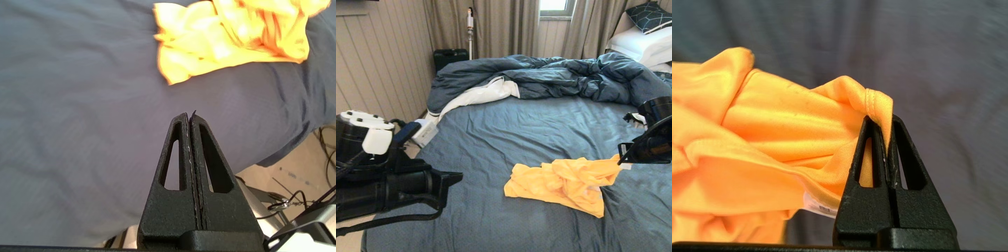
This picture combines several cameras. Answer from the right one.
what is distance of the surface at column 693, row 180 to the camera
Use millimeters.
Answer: 191
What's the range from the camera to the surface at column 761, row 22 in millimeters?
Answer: 233
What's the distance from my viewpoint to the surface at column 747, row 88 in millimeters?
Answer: 211
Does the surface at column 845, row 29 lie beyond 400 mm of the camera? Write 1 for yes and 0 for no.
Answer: 0
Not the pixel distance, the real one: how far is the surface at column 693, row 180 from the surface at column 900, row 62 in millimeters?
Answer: 217
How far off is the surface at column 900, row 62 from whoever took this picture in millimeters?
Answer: 237
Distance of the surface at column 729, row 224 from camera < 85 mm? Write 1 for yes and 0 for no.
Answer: 0
